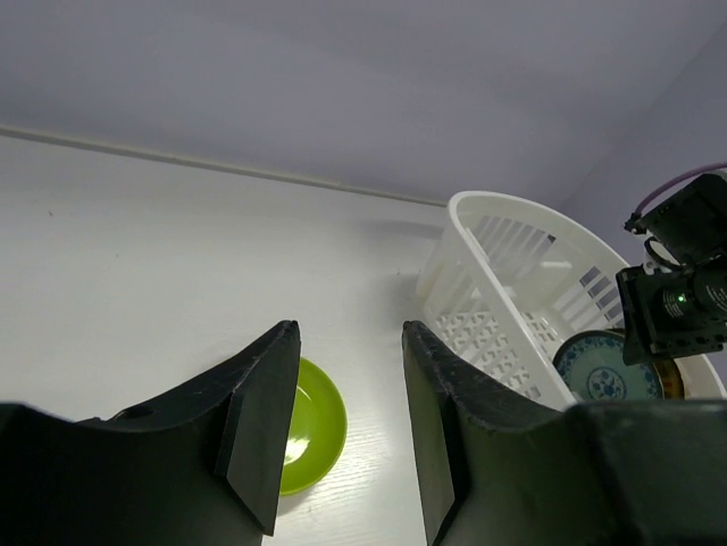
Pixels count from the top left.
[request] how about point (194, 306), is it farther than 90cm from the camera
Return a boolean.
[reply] False
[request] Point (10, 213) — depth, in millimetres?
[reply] 487mm
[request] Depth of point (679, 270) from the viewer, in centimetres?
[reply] 41.2cm
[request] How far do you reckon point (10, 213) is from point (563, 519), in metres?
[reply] 0.616m
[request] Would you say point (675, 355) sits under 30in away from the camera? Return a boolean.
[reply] True
